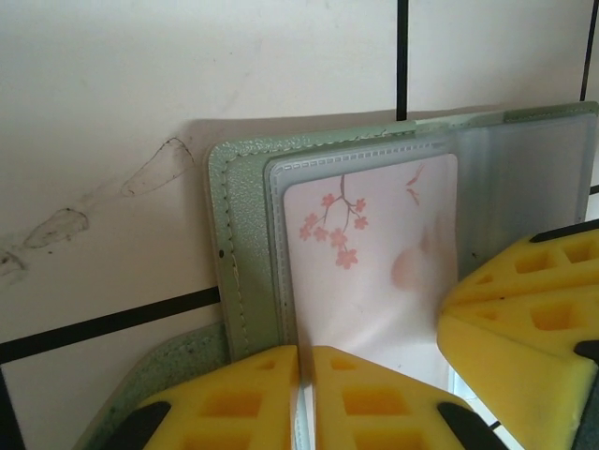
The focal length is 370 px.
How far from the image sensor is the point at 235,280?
0.081 m

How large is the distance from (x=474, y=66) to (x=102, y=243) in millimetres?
113

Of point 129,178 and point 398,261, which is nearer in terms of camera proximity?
point 129,178

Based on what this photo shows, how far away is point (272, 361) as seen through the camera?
0.081m

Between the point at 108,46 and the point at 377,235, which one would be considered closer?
the point at 108,46

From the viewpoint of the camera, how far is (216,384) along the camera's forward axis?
72 mm

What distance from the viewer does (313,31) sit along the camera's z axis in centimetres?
8.3

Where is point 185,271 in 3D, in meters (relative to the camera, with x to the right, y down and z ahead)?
(-0.024, 0.009, 0.079)

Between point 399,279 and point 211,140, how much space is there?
0.063 metres

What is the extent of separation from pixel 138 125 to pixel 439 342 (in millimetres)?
98

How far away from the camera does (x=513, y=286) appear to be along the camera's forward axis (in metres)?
0.100

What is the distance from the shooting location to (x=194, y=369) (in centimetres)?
8.4

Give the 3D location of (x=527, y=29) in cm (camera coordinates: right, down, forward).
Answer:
(7.6, -6.5, 12.1)

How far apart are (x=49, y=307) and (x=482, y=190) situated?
11.9cm

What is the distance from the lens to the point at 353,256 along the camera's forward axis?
0.307 ft

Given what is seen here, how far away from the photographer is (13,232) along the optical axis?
0.063m

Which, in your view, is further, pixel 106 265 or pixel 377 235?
pixel 377 235
